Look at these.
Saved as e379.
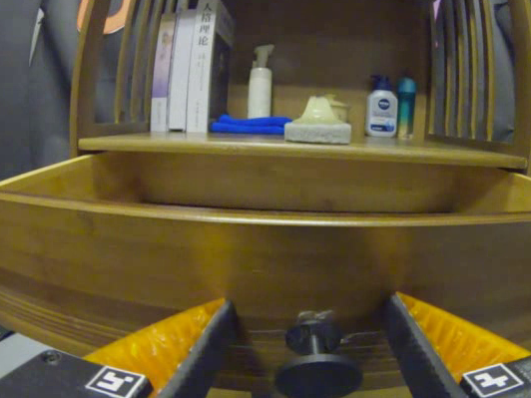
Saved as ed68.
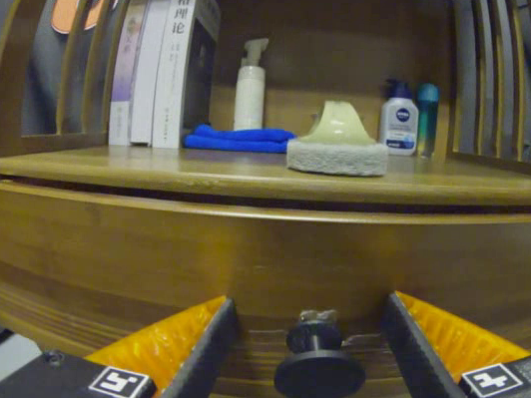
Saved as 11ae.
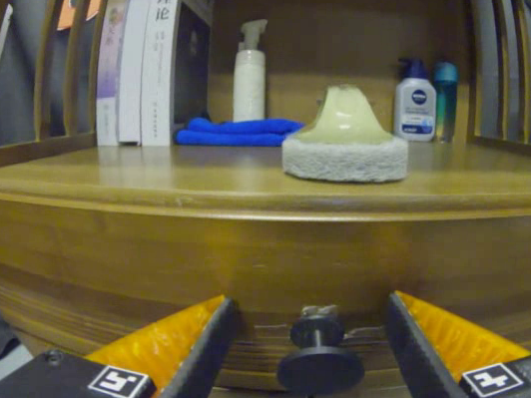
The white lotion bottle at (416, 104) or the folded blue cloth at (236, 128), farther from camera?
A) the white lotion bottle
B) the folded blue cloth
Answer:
A
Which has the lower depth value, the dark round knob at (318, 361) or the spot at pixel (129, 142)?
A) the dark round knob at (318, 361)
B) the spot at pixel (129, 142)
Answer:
A
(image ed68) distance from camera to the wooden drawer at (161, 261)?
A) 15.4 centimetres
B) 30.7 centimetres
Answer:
A
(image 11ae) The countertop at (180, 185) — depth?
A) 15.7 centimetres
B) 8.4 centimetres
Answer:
A
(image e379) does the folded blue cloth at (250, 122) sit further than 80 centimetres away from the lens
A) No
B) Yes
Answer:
A
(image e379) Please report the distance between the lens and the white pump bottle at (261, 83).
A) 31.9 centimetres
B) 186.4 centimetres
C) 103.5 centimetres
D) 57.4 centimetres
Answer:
D
